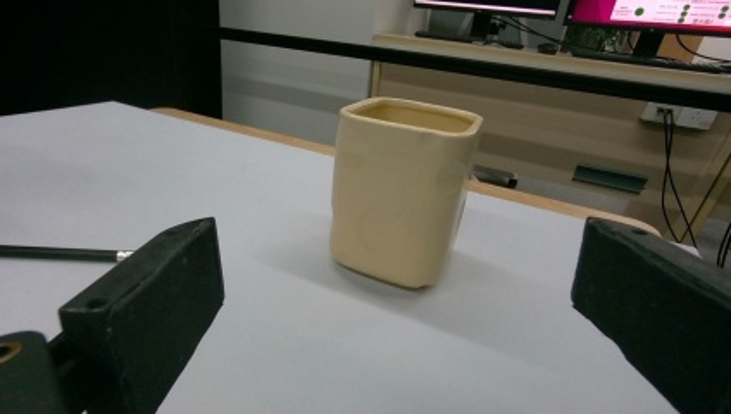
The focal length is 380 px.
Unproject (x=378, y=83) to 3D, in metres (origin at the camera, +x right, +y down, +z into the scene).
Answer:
(0.055, -0.493, 1.504)

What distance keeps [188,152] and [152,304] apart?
0.427 meters

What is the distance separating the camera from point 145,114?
571mm

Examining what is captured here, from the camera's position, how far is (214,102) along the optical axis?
5.172 feet

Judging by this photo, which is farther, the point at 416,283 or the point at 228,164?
the point at 228,164

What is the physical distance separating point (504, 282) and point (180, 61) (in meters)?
1.603

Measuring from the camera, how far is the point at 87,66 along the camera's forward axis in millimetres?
1300

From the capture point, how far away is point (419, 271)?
0.778 feet

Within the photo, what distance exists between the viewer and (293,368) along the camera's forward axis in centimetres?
18.5

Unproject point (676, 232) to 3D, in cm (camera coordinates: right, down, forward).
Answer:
(102.5, 8.3, 122.2)

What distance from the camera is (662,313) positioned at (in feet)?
0.219

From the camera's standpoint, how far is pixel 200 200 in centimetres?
33.7

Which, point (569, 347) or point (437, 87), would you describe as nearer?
point (569, 347)

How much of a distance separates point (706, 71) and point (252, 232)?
1.468 m

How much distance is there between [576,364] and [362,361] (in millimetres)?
118

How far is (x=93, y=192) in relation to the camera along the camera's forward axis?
1.082 feet

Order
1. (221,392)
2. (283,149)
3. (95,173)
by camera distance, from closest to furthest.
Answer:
(221,392) < (95,173) < (283,149)

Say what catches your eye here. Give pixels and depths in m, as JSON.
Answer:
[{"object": "cup", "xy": [400, 190], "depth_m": 0.216}, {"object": "brush handle", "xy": [59, 254], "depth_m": 0.241}]
